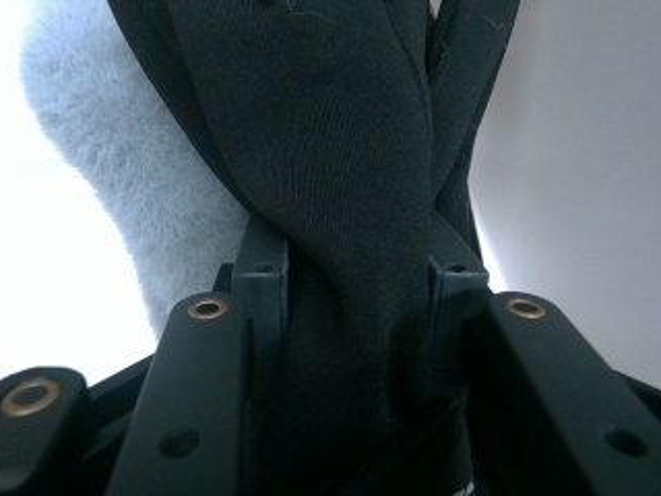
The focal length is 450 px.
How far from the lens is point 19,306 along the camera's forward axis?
6.48 inches

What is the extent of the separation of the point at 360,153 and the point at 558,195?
170 mm

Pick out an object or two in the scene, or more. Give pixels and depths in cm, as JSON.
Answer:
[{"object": "black cloth", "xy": [339, 207], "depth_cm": 8.9}]

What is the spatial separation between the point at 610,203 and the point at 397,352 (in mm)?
192

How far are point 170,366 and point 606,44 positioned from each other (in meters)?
0.28

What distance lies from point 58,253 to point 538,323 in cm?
16.9

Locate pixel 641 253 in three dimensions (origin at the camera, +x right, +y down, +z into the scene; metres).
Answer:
(0.153, 0.003, 0.226)

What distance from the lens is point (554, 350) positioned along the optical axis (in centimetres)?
6.8

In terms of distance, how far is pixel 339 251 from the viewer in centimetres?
8.8

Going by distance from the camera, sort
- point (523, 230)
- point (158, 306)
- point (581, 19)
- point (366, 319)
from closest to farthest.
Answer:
point (366, 319)
point (158, 306)
point (523, 230)
point (581, 19)

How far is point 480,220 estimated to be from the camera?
0.696 feet

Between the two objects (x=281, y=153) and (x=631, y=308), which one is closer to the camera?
(x=281, y=153)

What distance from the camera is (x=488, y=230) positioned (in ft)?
0.70

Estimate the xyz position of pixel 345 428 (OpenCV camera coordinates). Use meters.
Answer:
(0.003, 0.036, 0.089)

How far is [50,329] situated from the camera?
0.17 meters

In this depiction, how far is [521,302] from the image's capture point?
0.08 m

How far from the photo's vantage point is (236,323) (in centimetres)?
7.2

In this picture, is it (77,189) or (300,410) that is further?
(77,189)
